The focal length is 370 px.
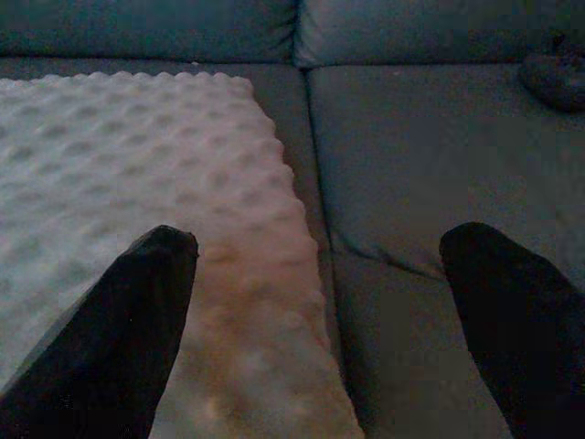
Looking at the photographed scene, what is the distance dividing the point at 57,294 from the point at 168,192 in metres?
0.07

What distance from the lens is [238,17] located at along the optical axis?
0.41 meters

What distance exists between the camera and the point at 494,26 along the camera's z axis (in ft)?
1.34

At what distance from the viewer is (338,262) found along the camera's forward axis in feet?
0.76

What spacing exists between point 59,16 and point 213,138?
289 millimetres

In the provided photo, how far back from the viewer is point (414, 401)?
171mm

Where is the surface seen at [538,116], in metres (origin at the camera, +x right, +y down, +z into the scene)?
(0.226, -0.092, 0.340)

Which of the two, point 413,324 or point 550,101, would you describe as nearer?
point 413,324

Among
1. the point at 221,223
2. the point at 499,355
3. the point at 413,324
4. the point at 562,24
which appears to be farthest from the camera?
the point at 562,24

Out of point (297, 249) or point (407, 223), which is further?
point (407, 223)

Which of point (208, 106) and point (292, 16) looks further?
point (292, 16)

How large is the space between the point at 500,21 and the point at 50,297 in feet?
1.58

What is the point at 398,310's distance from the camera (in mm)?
207

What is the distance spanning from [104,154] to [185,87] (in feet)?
0.26

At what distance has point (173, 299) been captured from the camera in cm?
8.4

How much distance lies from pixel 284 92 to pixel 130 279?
1.098 feet

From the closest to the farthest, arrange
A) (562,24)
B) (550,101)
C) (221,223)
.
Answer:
(221,223) → (550,101) → (562,24)

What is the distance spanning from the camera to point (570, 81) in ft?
1.10

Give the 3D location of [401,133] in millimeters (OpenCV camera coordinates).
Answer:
(95, -73, 323)

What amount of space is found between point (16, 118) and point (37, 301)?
141 mm

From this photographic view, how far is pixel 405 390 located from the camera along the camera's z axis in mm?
174

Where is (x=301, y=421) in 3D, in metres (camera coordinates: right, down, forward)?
(0.002, 0.059, 0.107)

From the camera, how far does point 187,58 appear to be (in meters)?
0.41
